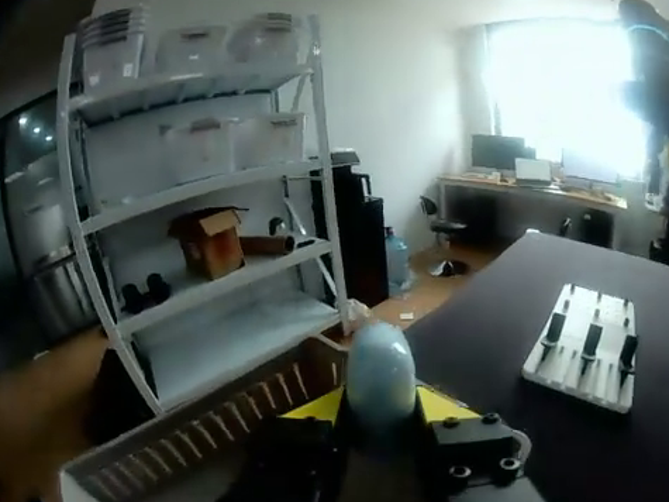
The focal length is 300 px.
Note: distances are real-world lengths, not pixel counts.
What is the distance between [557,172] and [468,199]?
996 mm

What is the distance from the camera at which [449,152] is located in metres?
2.720

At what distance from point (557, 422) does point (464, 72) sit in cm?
345.7

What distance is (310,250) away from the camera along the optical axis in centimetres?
144.2

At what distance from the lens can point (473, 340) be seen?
14.53 inches

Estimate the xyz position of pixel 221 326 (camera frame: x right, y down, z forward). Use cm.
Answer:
(-68.5, 43.0, 164.4)

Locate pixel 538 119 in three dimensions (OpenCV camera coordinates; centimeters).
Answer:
(196.4, -140.1, 224.2)

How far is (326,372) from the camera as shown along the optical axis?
30.3 centimetres

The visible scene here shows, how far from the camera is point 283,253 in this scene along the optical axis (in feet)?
4.481

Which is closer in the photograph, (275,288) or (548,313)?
(548,313)

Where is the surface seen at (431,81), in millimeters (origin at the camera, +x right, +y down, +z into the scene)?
(852, -1650, 2390)

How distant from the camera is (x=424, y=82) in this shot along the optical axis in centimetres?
234.5

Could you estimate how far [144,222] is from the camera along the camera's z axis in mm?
1302

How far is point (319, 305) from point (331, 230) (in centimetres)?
52.4

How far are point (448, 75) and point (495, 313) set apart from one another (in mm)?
2964

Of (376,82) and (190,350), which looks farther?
(376,82)

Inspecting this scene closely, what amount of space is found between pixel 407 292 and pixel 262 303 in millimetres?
1015

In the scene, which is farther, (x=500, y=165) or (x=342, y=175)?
(x=500, y=165)

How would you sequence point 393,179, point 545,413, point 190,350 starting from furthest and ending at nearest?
point 393,179 > point 190,350 > point 545,413

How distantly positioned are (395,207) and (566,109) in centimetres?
201.8

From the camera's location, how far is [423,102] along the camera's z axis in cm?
238.4

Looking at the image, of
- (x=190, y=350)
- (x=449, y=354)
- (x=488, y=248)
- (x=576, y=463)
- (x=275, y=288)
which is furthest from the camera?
(x=488, y=248)

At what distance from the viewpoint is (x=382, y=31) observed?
1.977 m
